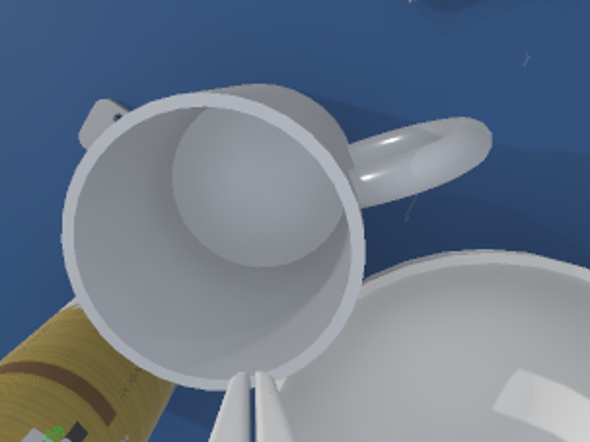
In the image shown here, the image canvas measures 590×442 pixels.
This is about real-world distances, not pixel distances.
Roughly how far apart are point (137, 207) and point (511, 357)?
0.473ft

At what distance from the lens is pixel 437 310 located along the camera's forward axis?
20.9 cm

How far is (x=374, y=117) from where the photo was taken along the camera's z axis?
197 millimetres

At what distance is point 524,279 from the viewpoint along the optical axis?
0.189m

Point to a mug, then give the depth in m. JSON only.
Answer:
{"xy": [238, 226], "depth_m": 0.208}

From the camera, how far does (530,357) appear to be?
21.1 centimetres

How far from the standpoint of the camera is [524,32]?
0.186m

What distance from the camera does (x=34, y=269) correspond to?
0.224 metres

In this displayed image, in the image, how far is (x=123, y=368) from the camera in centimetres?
17.0

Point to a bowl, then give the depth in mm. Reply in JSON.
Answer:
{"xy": [515, 417], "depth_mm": 218}

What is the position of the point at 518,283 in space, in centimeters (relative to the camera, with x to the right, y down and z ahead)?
(7.4, 2.0, 19.2)

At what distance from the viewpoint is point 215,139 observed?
0.200 metres

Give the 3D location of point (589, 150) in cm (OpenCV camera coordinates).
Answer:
(9.9, -2.4, 19.5)
